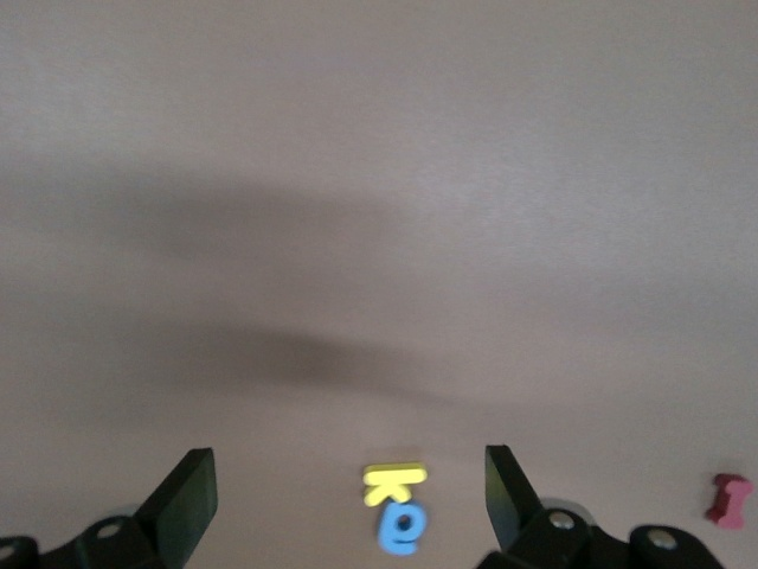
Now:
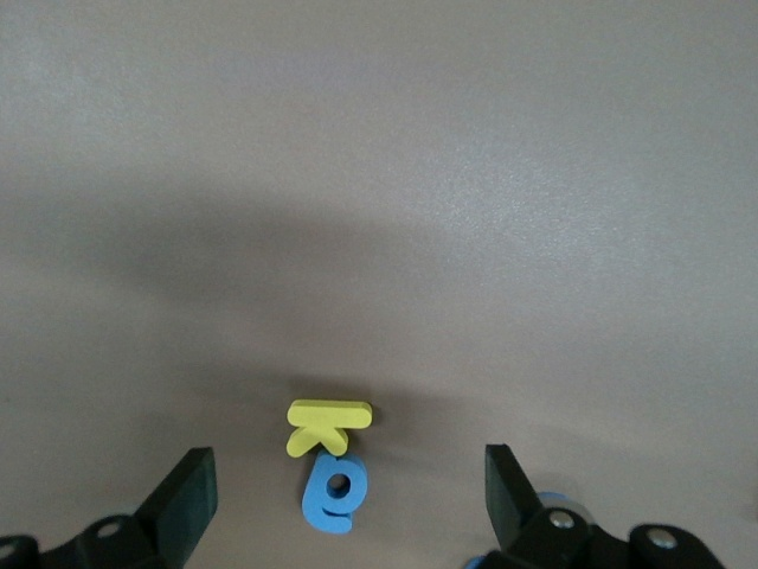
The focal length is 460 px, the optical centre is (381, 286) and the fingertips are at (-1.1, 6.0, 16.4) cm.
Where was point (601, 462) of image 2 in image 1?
[597, 481]
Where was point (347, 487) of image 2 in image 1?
[410, 523]
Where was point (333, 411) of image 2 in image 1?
[398, 473]
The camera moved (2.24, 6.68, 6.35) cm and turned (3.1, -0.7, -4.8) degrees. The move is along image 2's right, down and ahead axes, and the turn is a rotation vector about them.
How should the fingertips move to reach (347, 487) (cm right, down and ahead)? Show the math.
Match in image 1: (410, 523)
Lens distortion: small
Corrected for the turn = (410, 523) rotated by (-3.1, 0.7, 4.8) degrees = (395, 557)
Parallax in y = 557 - 487 = 70 px
Pixels from centre = 557 - 286 = 271 px
Depth = (focal length * move down - pixels from centre * move ahead) / parallax = (460 * 6.68 - 271 * 6.35) / 70 = (3072.8 - 1720.85) / 70 = 1351.95 / 70 = 19.3 cm
Right of the camera = (x - centre x) * depth / focal length = (347 - 381) * 19.3 / 460 = -1.4 cm
Down from the camera = (y - centre y) * depth / focal length = (487 - 286) * 19.3 / 460 = 8.4 cm
From the fingertips = (right, down, depth) - fingertips = (-1.4, 8.4, 19.3) - (-1.1, 6.0, 16.4) = (-0.3, 2.4, 2.9) cm
Between the fingers? no
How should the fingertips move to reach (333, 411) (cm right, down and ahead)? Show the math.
Match in image 1: (398, 473)
Lens distortion: small
Corrected for the turn = (398, 473) rotated by (-3.1, 0.7, 4.8) degrees = (387, 504)
Parallax in y = 504 - 411 = 93 px
Pixels from centre = 504 - 286 = 218 px
Depth = (focal length * move down - pixels from centre * move ahead) / parallax = (460 * 6.68 - 218 * 6.35) / 93 = (3072.8 - 1384.3) / 93 = 1688.5 / 93 = 18.2 cm
Right of the camera = (x - centre x) * depth / focal length = (333 - 381) * 18.2 / 460 = -1.9 cm
Down from the camera = (y - centre y) * depth / focal length = (411 - 286) * 18.2 / 460 = 4.9 cm
From the fingertips = (right, down, depth) - fingertips = (-1.9, 4.9, 18.2) - (-1.1, 6.0, 16.4) = (-0.8, -1.1, 1.8) cm
Between the fingers? no
